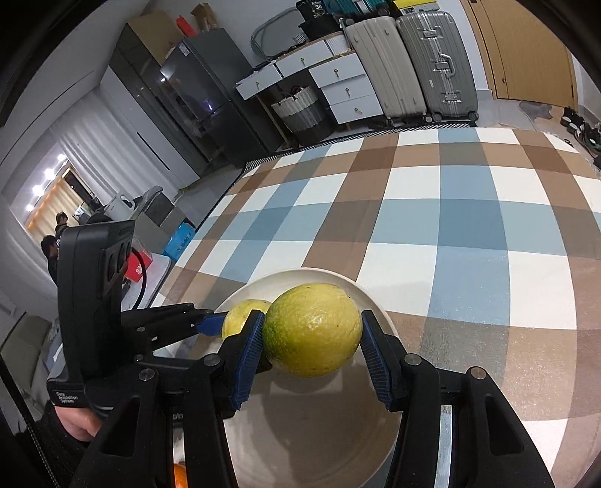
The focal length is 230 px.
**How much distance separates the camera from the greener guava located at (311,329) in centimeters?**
9.4

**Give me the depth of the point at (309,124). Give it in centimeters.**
151.7

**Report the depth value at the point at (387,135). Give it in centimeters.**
33.4

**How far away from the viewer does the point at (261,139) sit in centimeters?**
179.4

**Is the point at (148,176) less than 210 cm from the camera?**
No

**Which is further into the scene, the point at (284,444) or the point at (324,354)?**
point at (284,444)

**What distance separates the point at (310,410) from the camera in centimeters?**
14.0

